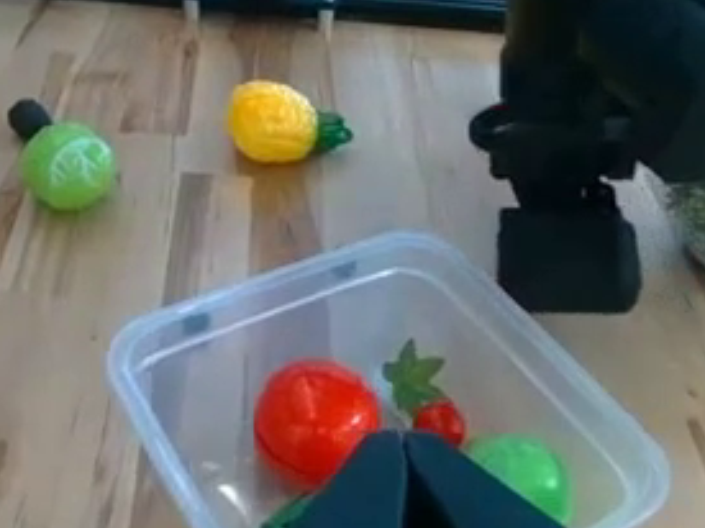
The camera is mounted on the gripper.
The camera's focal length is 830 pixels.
Give an estimate of the distance between the red fruit at (314, 416) and point (273, 55).
Around 15.1 inches.
Work out how far the red fruit at (314, 416) is from the camera's viewpoint.
Around 13.5 inches.
Which object lies further away from the lens, point (57, 29) or point (267, 431)?
Point (57, 29).
What depth would a depth sensor at the camera report for point (67, 3)?
Around 26.4 inches.
please estimate depth for point (21, 447)
Around 14.1 inches.
How far is point (273, 55) from me, looking through this camera?
Around 25.6 inches.
Say the depth of point (367, 224).
Around 20.1 inches.
How far does point (57, 29) sit from point (465, 96)?
Around 12.4 inches.
